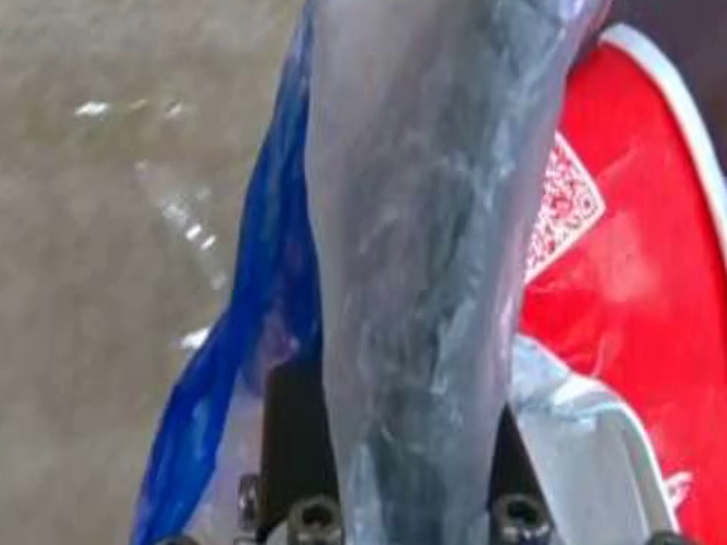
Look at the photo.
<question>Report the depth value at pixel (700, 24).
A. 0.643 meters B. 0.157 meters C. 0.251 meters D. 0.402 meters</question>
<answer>C</answer>
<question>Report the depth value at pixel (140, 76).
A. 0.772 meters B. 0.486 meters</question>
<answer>B</answer>
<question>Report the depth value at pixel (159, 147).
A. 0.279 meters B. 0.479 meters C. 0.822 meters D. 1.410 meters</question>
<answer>B</answer>
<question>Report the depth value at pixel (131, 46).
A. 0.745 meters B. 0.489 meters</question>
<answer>B</answer>
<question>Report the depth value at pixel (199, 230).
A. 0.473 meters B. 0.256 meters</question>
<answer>A</answer>
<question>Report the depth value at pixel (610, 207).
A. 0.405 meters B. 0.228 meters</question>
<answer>B</answer>
